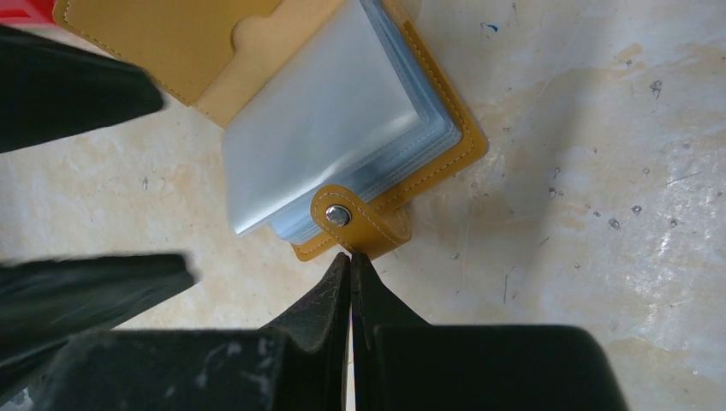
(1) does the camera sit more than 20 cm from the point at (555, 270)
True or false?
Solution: False
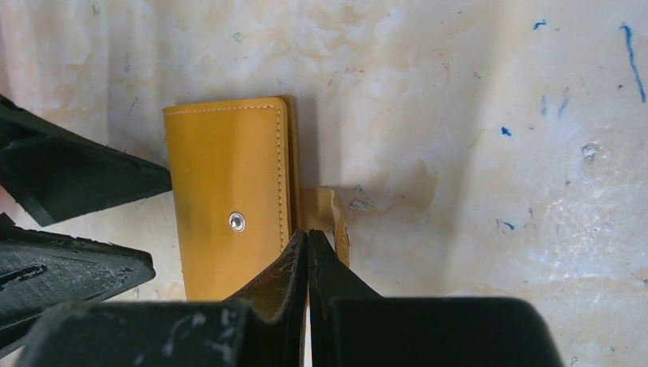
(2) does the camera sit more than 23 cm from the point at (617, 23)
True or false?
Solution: False
